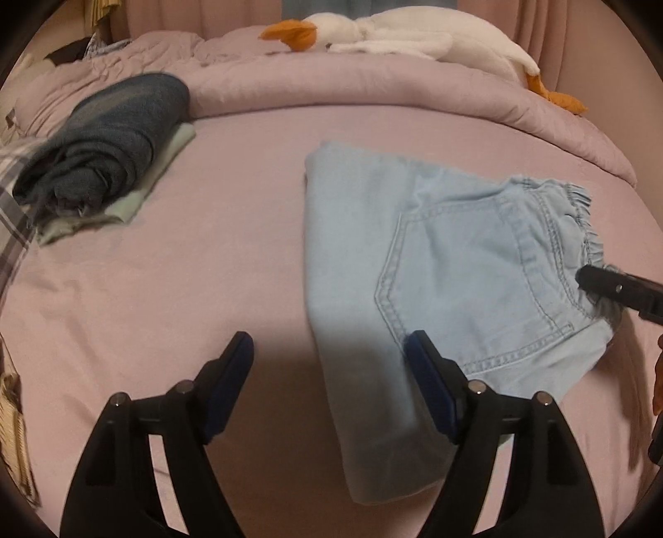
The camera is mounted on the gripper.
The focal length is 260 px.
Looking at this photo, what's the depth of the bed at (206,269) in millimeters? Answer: 150
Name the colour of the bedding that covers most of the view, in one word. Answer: Pink
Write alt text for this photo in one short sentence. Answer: Gripper jaws reach over folded clothes on a bed, with a plush bird lying at the far end.
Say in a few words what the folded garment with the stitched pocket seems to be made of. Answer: Denim fabric
